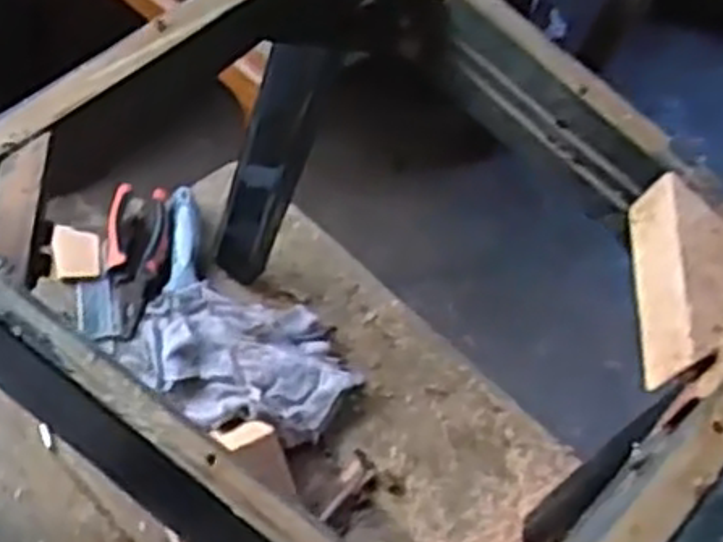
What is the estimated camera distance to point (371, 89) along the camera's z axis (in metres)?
1.732

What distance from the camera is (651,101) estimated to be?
2.293 m

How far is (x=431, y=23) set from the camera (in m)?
0.690

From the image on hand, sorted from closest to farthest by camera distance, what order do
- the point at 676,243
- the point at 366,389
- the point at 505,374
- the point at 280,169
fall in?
the point at 676,243 → the point at 280,169 → the point at 366,389 → the point at 505,374

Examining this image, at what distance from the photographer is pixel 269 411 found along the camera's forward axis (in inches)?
36.11

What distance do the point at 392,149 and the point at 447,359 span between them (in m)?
0.758

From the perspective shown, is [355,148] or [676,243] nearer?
[676,243]

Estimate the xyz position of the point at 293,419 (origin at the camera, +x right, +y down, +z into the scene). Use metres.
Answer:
(-0.061, 0.131, 0.922)

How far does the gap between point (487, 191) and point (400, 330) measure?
63.8 centimetres

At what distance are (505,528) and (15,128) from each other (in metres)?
0.606

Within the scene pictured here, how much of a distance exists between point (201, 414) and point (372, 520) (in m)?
0.173

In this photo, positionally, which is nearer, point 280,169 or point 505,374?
point 280,169

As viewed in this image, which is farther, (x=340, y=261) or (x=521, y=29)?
(x=340, y=261)

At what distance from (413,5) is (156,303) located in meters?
0.400

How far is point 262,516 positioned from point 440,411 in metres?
0.568

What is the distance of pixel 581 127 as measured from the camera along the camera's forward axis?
2.174 ft

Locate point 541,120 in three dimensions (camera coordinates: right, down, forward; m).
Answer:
(0.107, -0.094, 0.680)

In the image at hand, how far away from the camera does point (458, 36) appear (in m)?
0.682

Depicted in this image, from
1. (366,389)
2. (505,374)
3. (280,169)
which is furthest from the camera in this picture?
(505,374)

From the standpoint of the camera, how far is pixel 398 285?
1772mm

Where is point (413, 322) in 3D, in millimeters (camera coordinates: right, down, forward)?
(46, 50, 1048)

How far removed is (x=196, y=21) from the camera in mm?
585

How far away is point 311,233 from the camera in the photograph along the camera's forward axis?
3.518 feet
